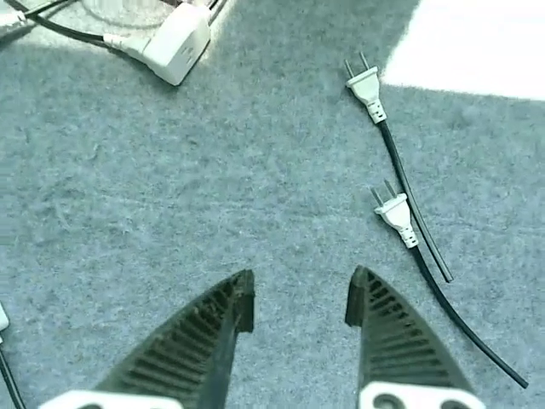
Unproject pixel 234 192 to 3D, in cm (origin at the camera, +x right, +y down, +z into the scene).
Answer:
(-3.5, -0.9, 28.3)

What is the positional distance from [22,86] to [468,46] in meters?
0.338

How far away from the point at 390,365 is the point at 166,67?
0.236m

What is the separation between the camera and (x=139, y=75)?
0.924ft

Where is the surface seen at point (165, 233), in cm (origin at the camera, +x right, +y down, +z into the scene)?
(-8.4, 2.1, 27.7)

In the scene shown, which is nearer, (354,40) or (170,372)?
(170,372)

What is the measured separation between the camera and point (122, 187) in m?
0.276

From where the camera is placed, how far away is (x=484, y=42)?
308mm

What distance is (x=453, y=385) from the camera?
81mm

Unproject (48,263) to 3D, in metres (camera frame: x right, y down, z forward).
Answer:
(-0.163, 0.041, 0.269)

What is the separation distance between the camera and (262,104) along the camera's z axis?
28.9cm

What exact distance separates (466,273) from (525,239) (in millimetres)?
56

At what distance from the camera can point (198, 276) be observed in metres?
0.277

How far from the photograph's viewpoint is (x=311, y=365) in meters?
0.282

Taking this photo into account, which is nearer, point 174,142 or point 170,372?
point 170,372

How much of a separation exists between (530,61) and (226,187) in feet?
0.870

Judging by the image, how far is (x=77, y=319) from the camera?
0.881 feet

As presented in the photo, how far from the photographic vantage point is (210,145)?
0.283m

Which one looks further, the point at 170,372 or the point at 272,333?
the point at 272,333

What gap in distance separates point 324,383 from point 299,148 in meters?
0.174

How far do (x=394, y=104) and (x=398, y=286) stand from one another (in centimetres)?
14.0
